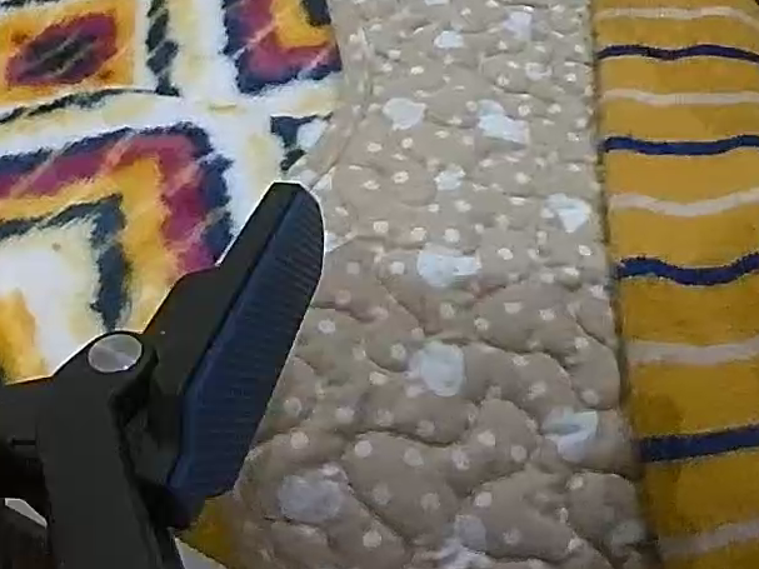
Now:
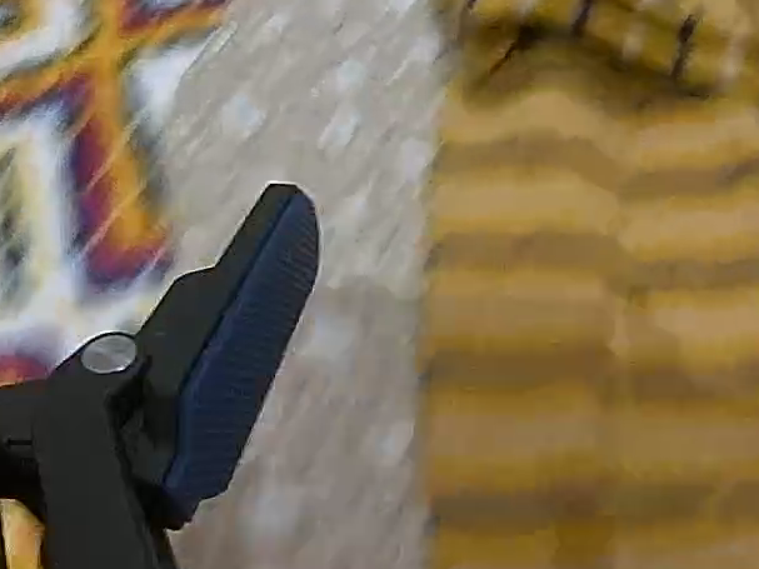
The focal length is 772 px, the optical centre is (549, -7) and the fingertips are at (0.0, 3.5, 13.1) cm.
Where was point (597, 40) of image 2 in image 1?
out of view
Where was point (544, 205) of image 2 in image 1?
[703, 28]
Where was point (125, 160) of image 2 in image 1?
out of view
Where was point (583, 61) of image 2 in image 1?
out of view
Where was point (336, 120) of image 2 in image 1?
out of view
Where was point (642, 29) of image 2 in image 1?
out of view
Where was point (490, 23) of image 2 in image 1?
out of view
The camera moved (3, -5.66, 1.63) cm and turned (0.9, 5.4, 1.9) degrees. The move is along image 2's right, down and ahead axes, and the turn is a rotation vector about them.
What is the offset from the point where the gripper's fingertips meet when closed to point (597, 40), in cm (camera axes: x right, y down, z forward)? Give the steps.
Match in image 1: out of view, so can't triangulate
Depth by eye ≈ 30.3 cm
Right of the camera = (x − centre x) × depth / focal length = (597 − 549) × 30.3 / 772 = 1.9 cm
Down from the camera = (y − centre y) × depth / focal length = (40 − (-7)) × 30.3 / 772 = 1.8 cm
From the fingertips = (right, down, depth) − fingertips = (1.9, 1.8, 30.3) − (0.0, 3.5, 13.1) = (1.9, -1.7, 17.2) cm
Between the fingers? no
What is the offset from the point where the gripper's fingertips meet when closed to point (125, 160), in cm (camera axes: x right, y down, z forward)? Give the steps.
Match in image 1: out of view, so can't triangulate
Depth by eye ≈ 23.9 cm
Right of the camera ≈ -15.0 cm
Down from the camera ≈ 5.9 cm
From the fingertips = (right, down, depth) − fingertips = (-15.0, 5.9, 23.9) − (0.0, 3.5, 13.1) = (-15.0, 2.4, 10.8) cm
Between the fingers? no
